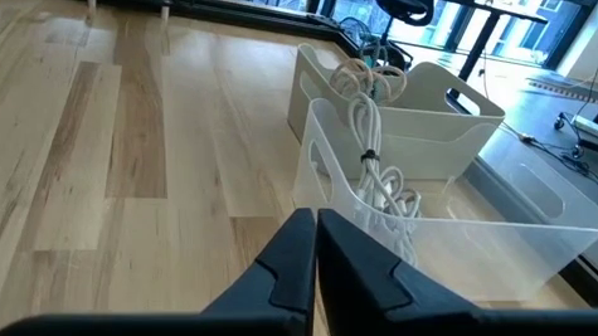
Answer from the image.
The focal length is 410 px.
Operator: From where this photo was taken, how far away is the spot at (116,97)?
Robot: Maybe 39.8 centimetres.
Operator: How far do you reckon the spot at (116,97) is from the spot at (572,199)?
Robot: I'd say 40.9 centimetres.
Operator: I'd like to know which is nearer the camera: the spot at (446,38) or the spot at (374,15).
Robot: It's the spot at (374,15).
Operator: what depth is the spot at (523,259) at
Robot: Roughly 28.5 centimetres from the viewpoint.
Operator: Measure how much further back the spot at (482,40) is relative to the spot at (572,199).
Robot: Around 279.5 centimetres, I think.
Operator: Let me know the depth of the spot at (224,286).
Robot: Maybe 25.6 centimetres.
